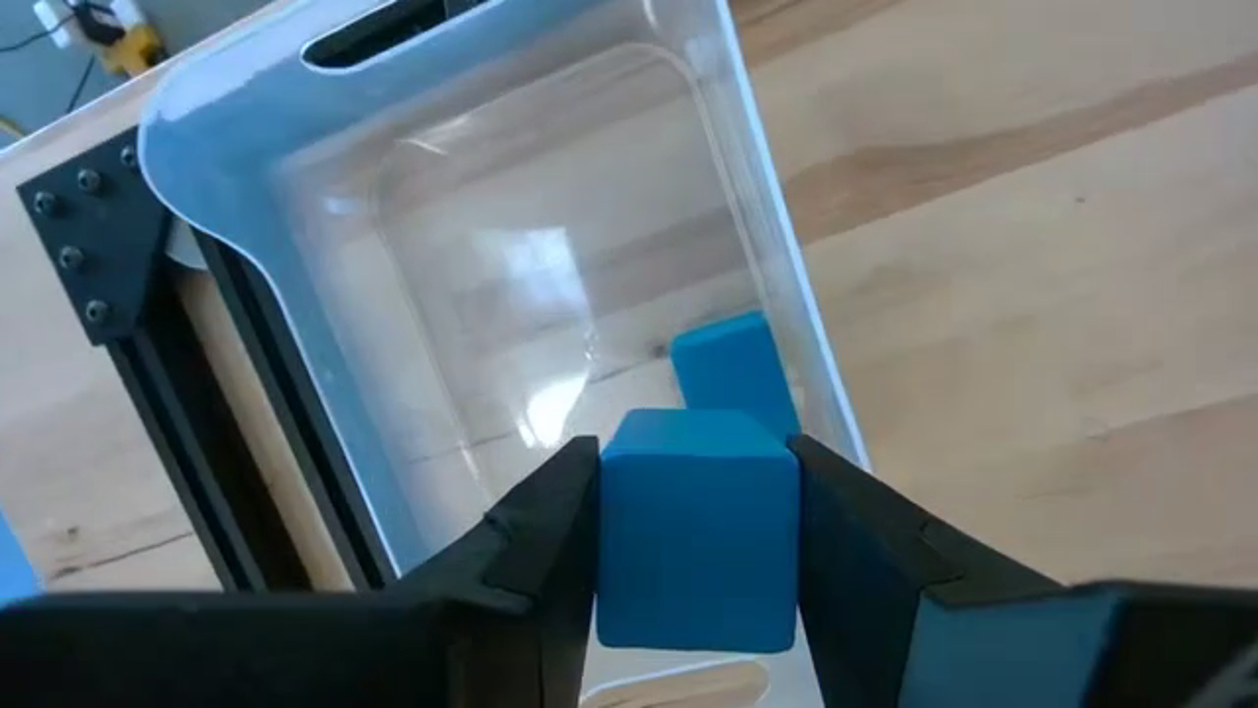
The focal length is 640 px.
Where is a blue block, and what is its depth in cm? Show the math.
Location: (700, 522)
Edges: (603, 528), (797, 532)
Size in pixels = √((797 - 603)² + (532 - 528)²) = 194 px
Physical size ≈ 2.7 cm
Distance from the camera = focal length · physical size / size in pixels = 640 · 2.7 / 194 = 8.9 cm
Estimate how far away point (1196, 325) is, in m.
0.190
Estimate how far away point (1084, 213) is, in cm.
18.9
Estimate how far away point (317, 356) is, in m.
0.228
